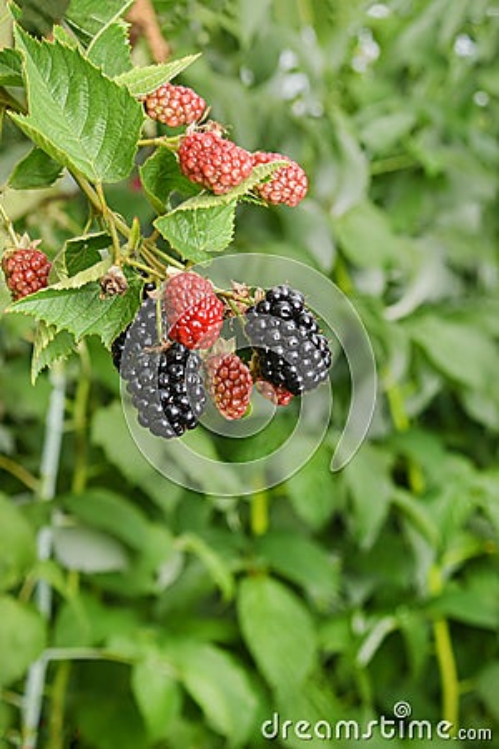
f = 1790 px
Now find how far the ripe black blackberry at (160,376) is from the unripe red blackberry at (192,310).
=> about 2 centimetres
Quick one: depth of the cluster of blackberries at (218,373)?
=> about 45 centimetres
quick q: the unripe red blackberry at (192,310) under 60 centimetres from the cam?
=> yes
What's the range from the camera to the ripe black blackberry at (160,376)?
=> about 44 centimetres
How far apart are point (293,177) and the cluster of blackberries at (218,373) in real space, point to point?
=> about 6 centimetres
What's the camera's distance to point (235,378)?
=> about 44 centimetres
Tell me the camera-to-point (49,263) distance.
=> about 47 centimetres
